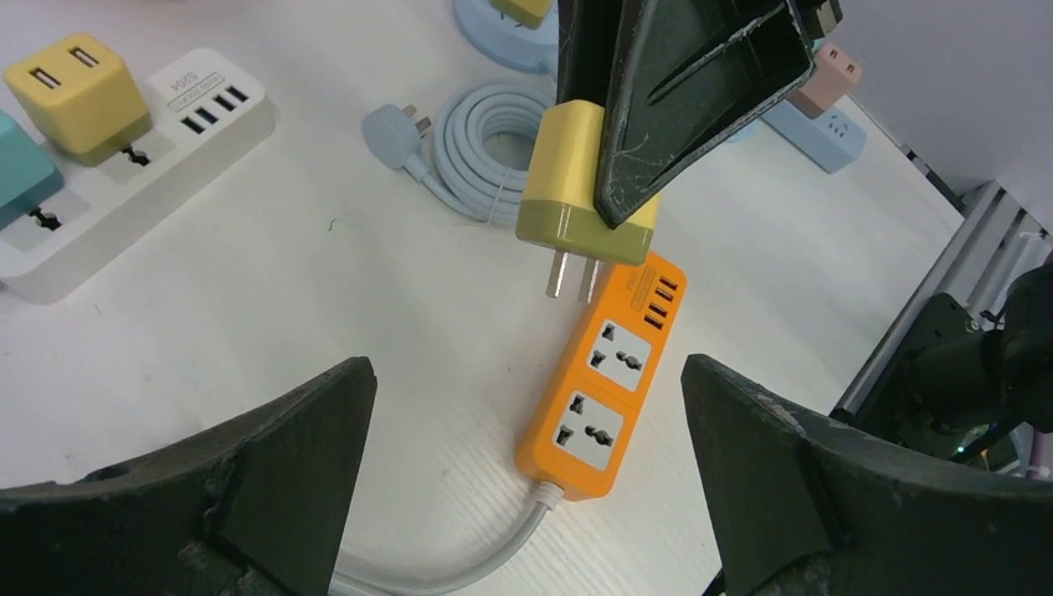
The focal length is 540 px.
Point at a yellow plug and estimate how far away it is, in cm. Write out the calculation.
Location: (71, 83)
Edges: (36, 126), (126, 69)
Size in pixels = √((126 - 36)² + (126 - 69)²) = 107 px
Real size ≈ 4.6 cm
Distance = focal length × real size / size in pixels = 540 × 4.6 / 107 = 23.2 cm
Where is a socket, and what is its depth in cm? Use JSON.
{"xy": [214, 112], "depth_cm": 29.1}
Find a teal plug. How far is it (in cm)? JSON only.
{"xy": [31, 176], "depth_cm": 23.4}
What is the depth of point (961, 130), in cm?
56.9
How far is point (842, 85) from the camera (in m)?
0.43
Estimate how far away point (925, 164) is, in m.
0.60
